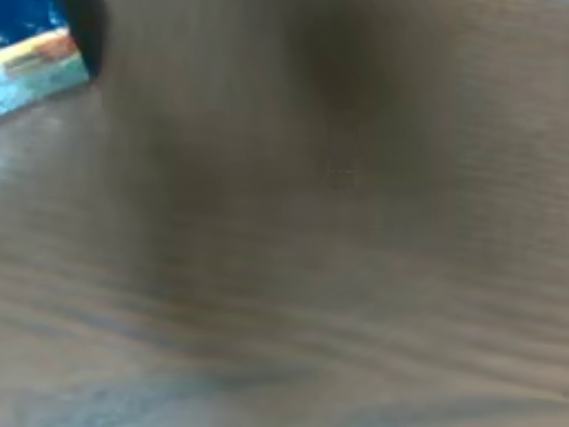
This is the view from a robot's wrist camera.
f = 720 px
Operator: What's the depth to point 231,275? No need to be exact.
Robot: From the viewpoint of this photo, point 231,275 is 28 cm away.
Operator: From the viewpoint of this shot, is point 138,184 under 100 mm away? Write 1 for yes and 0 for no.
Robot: 0
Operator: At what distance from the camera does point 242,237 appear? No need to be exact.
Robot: Relative to the camera, point 242,237 sits at a depth of 28 cm.
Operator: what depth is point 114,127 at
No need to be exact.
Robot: The distance from the camera to point 114,127 is 29 cm.
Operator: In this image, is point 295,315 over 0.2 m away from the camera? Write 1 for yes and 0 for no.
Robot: 1
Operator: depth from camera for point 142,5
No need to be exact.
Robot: The range from the camera to point 142,5 is 30 cm.
